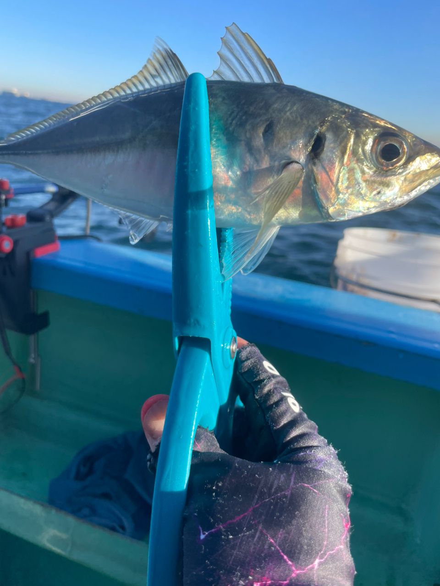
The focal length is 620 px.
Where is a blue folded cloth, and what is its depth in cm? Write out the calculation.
Location: (108, 485)
Edges: (48, 500), (152, 474)
Size in pixels = √((152 − 48)² + (500 − 474)²) = 107 px
Actual size ≈ 18.0 cm
Depth = focal length × actual size / size in pixels = 620 × 18.0 / 107 = 104.3 cm
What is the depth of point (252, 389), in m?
0.66
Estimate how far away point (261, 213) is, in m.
0.50
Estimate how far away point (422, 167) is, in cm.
51.4
